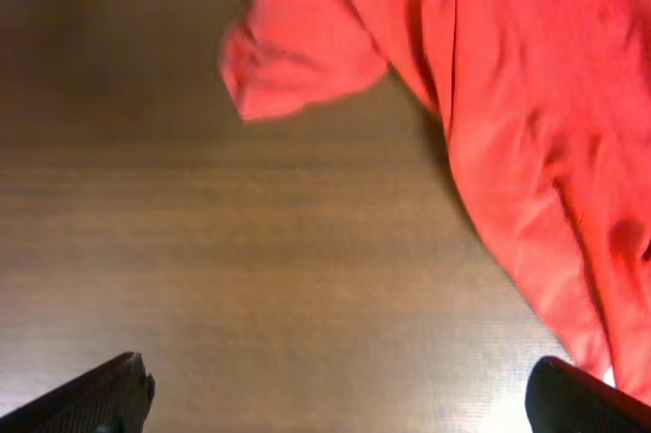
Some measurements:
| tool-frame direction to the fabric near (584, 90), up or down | up |
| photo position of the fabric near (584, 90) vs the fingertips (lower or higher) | higher |
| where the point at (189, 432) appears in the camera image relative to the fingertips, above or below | below |
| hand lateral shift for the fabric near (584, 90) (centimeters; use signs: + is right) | 17.1 |
